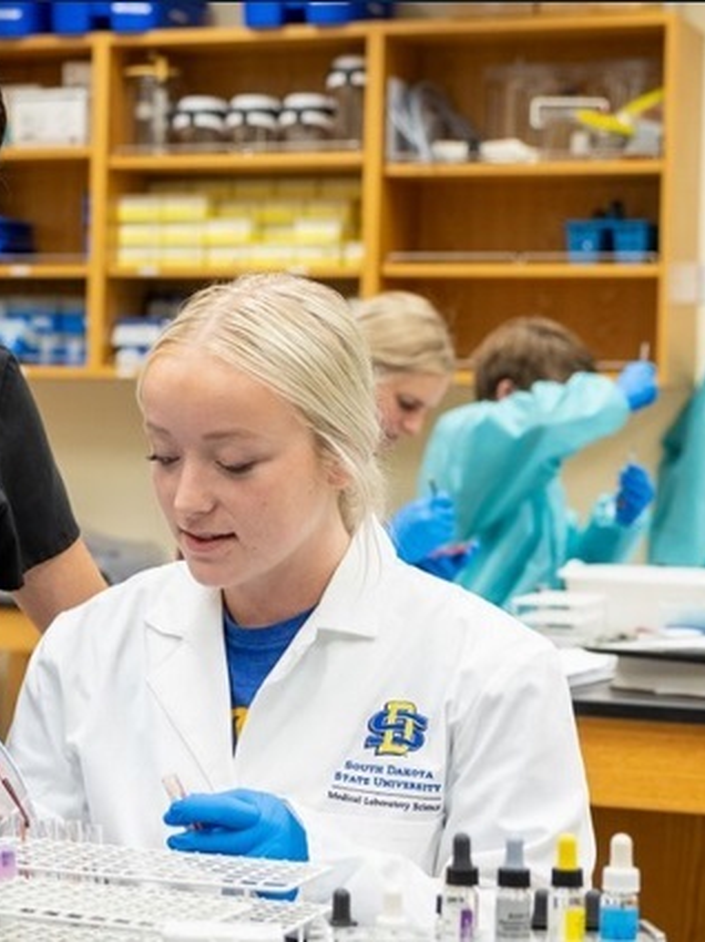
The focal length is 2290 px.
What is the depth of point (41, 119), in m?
5.965
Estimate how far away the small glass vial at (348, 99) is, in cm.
573.0
